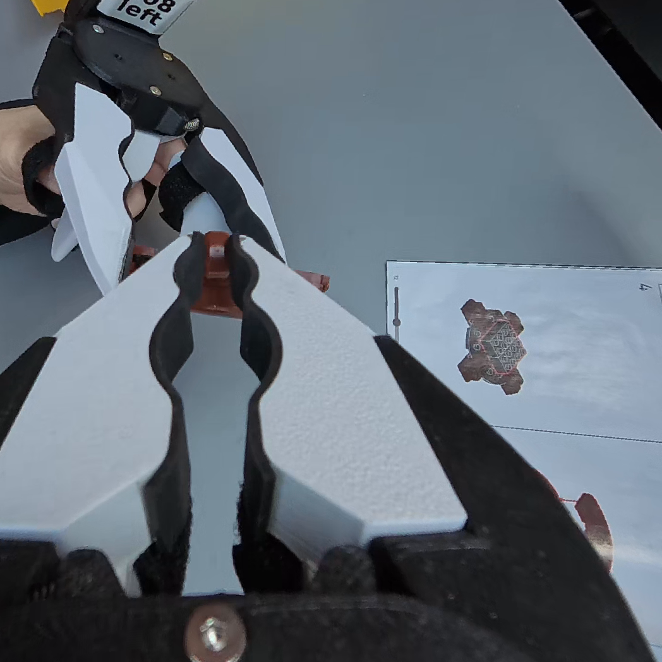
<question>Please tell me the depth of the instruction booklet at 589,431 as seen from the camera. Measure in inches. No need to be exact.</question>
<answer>12</answer>
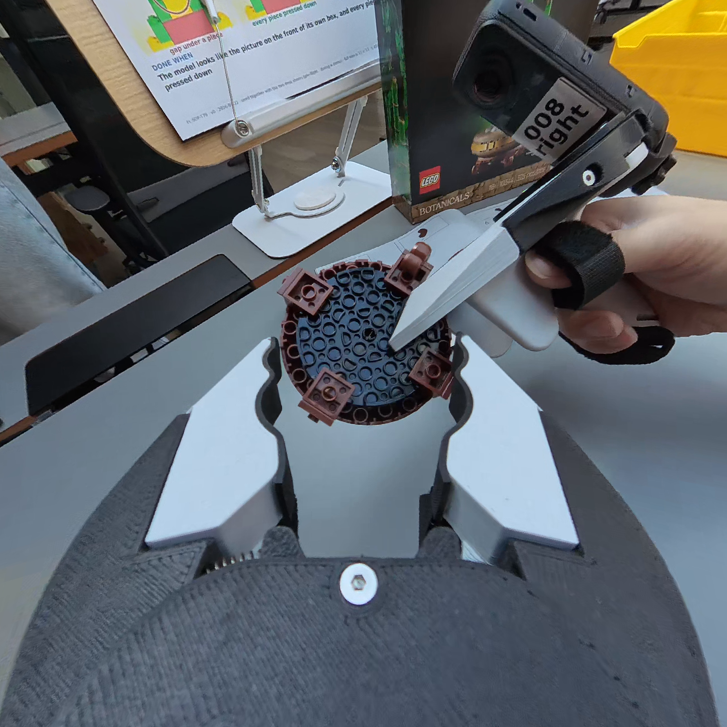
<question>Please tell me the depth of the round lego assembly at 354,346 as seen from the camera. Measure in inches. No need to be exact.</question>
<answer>5</answer>
